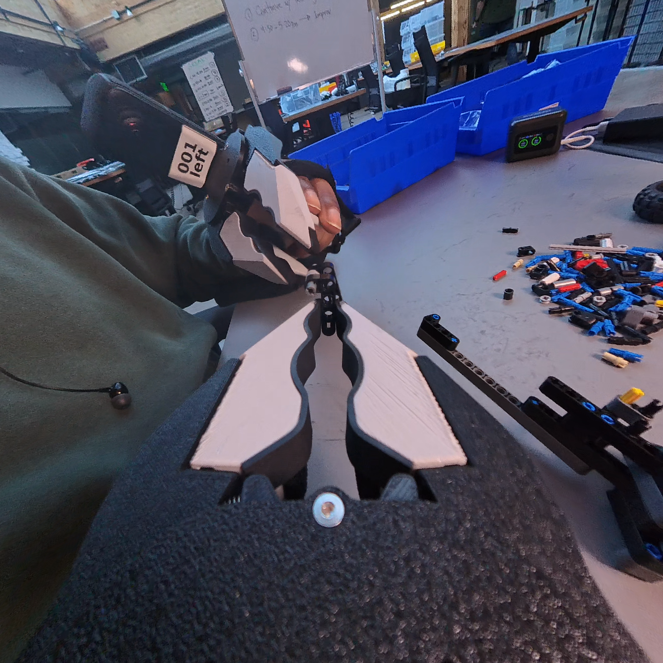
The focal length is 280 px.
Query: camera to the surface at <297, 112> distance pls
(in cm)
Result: Roughly 241.8 cm.
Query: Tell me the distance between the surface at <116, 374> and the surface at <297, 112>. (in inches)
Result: Roughly 115.2 in.
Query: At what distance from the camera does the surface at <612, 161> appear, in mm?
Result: Roughly 388 mm.
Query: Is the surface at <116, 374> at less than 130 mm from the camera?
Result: No.
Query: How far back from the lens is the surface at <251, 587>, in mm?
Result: Roughly 43 mm.
